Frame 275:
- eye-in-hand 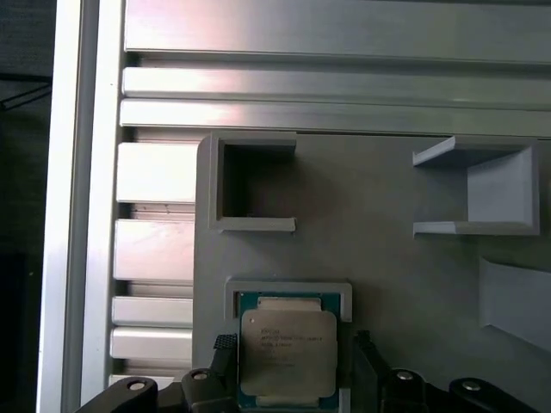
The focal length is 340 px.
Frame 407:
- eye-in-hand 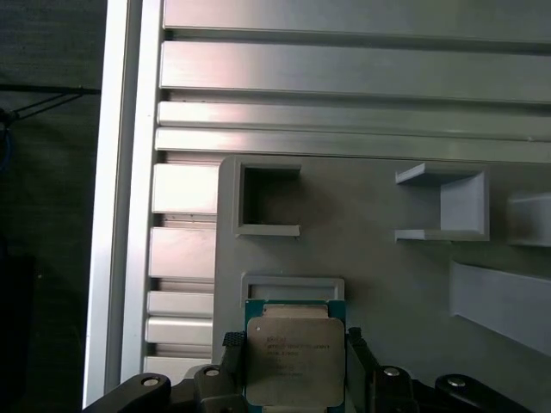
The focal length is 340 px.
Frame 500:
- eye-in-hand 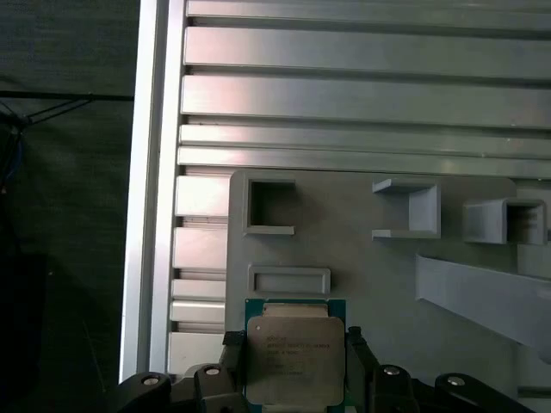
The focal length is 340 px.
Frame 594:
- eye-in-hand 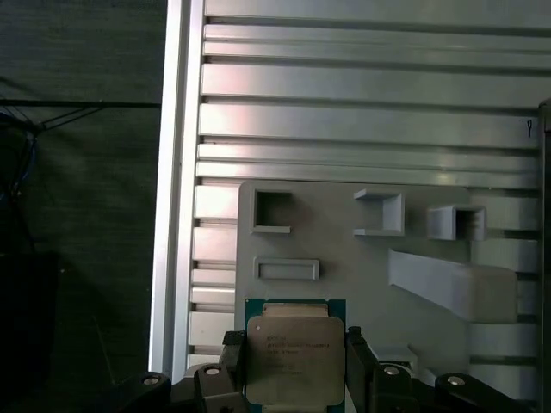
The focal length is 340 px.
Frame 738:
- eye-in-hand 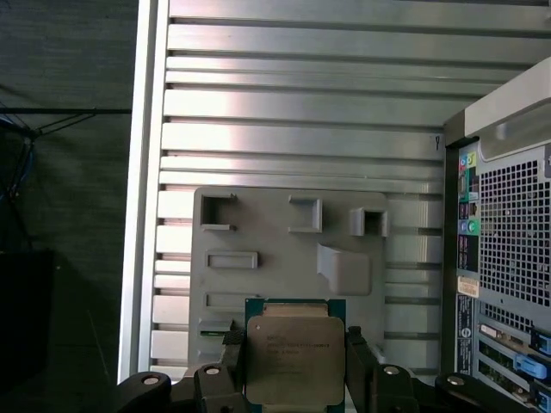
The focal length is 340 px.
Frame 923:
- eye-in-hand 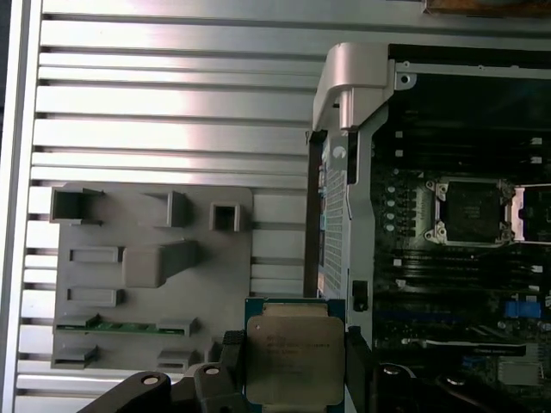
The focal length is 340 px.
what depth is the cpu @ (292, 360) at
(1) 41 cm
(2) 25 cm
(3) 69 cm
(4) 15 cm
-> 4
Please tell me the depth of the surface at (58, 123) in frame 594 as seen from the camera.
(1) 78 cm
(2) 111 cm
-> 2
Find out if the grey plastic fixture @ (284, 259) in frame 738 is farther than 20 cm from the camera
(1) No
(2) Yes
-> 2
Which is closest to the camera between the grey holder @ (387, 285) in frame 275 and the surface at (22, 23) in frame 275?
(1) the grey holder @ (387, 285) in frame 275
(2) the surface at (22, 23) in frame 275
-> 1
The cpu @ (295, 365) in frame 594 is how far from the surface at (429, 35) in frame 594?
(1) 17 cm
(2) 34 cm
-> 2
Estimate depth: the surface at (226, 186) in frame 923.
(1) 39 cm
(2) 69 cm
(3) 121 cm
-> 1
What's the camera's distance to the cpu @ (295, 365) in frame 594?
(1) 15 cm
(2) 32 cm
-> 1
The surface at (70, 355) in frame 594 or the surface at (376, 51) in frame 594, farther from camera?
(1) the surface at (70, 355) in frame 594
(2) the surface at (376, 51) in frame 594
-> 1
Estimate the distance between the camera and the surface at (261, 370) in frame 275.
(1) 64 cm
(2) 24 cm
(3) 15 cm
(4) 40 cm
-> 3
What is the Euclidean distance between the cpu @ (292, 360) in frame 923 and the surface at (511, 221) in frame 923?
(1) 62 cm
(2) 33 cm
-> 2
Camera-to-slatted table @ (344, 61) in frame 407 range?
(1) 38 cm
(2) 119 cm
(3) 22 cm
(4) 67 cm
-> 3
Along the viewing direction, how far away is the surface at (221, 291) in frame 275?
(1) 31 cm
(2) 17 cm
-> 2
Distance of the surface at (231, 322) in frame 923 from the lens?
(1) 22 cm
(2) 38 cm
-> 2
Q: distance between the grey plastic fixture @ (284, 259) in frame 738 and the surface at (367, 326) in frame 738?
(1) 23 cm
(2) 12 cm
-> 2
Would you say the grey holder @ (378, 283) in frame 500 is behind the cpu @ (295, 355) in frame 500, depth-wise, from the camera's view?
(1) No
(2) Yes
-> 2
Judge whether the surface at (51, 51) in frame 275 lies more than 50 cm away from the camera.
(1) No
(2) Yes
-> 2
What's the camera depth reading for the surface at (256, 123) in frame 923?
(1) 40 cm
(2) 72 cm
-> 1
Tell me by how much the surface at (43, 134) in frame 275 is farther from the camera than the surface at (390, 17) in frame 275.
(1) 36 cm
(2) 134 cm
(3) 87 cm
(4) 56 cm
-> 3
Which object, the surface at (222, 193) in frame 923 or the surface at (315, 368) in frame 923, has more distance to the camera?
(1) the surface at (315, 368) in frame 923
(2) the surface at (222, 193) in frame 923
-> 2
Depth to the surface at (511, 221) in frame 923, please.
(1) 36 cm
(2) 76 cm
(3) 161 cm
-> 1
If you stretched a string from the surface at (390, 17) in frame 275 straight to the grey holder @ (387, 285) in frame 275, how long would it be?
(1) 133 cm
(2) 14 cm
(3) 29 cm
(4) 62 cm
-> 2
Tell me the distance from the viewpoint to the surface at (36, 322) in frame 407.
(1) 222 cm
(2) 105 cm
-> 2
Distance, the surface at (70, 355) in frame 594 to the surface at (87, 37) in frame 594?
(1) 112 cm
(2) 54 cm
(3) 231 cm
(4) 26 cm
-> 1
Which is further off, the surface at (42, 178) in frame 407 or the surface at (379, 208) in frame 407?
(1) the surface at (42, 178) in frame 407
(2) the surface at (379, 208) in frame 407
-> 1
